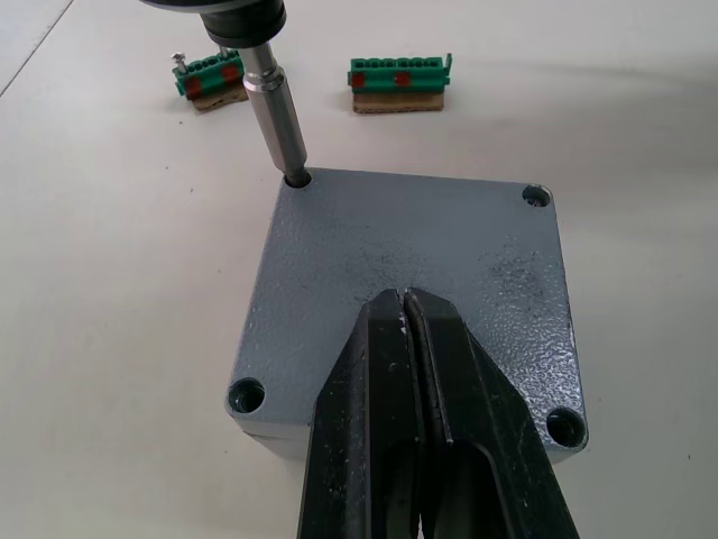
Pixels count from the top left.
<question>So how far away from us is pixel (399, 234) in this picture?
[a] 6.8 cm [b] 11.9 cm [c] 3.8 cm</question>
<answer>b</answer>
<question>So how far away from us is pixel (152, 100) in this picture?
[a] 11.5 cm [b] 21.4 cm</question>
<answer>b</answer>
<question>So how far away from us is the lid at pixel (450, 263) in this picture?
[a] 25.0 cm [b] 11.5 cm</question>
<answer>b</answer>
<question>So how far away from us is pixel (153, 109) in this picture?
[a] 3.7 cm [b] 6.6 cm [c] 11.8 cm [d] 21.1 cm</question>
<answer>d</answer>
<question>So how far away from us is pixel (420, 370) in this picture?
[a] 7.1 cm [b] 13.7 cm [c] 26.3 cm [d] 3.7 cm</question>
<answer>a</answer>
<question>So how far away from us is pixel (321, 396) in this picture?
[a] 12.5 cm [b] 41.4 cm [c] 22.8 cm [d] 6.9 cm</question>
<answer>d</answer>
